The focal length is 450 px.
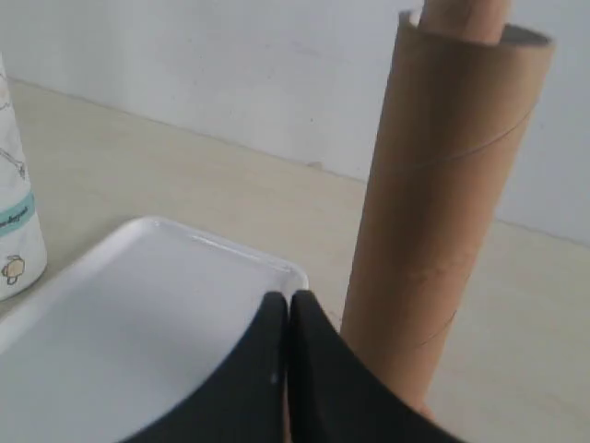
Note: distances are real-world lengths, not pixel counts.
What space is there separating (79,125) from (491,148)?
0.63m

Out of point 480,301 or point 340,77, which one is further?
point 340,77

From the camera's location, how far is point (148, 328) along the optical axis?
1.164ft

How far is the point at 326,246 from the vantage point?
47.1cm

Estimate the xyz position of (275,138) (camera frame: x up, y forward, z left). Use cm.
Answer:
(8.8, 61.4, 2.5)

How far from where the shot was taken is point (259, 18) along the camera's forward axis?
0.53 m

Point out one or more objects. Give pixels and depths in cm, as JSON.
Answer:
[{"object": "empty cardboard tube", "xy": [442, 185], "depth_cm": 15.5}, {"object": "white tray", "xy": [139, 315], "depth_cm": 36.5}]

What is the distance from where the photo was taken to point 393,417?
0.07 metres

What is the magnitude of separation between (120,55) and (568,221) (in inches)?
23.94

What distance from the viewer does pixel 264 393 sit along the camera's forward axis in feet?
0.23

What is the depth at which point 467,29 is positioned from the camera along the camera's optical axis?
132 millimetres

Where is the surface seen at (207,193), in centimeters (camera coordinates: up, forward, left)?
(1.2, 53.5, 10.1)

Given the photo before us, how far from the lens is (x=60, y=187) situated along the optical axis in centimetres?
51.3

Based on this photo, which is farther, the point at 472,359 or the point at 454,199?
the point at 472,359

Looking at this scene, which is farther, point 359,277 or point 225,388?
point 359,277

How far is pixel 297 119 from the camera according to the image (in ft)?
1.92

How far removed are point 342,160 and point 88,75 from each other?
1.339 ft

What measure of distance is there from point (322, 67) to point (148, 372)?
0.38 m
